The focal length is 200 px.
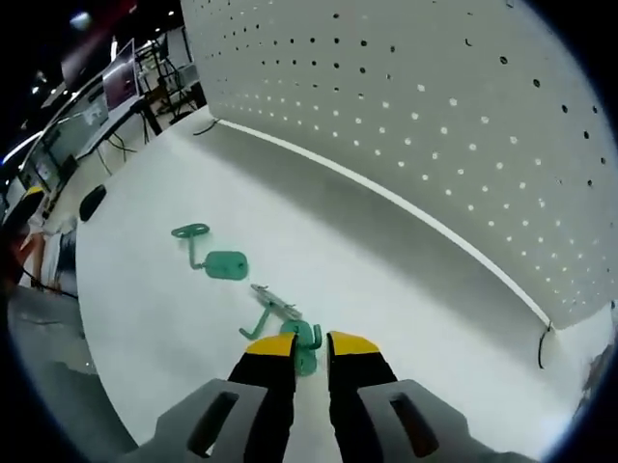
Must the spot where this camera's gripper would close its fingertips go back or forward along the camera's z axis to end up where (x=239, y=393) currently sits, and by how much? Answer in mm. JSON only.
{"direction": "back", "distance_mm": 78}

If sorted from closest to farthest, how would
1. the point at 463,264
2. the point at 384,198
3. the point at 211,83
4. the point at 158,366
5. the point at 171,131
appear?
the point at 158,366
the point at 463,264
the point at 384,198
the point at 211,83
the point at 171,131

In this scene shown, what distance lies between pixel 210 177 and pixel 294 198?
0.132 meters

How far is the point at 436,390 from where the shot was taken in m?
0.108

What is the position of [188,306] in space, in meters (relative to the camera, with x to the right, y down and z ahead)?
(-0.113, 0.062, 0.156)

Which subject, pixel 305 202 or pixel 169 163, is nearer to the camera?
pixel 305 202

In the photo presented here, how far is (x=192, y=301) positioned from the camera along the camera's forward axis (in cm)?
15.9

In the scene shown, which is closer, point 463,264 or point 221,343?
point 221,343

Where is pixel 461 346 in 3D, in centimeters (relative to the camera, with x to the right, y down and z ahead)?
(13.1, 9.5, 12.5)

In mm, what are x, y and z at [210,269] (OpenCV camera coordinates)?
(-94, 29, 171)

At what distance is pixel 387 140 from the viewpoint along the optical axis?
0.159m

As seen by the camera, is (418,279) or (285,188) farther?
(285,188)

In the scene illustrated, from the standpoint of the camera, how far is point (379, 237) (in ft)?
0.608

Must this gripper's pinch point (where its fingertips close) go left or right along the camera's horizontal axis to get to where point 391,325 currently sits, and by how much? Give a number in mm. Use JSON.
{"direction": "right", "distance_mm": 52}

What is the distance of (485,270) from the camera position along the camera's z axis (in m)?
0.158

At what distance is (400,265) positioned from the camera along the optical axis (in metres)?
0.170

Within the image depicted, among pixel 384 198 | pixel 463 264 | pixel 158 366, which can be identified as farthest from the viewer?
pixel 384 198

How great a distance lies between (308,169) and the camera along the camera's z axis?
238 mm

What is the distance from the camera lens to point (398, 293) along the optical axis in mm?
157

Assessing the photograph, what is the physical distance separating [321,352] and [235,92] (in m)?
0.351

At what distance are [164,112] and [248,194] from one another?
4.325 metres

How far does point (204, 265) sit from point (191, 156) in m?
0.221

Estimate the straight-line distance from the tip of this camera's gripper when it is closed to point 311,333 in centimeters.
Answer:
2.3

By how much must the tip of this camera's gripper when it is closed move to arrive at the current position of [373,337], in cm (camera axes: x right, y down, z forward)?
(3.6, 2.1, 1.2)

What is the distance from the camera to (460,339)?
0.422 ft

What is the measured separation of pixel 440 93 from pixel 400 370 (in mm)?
208

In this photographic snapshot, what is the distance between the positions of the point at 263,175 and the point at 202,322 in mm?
180
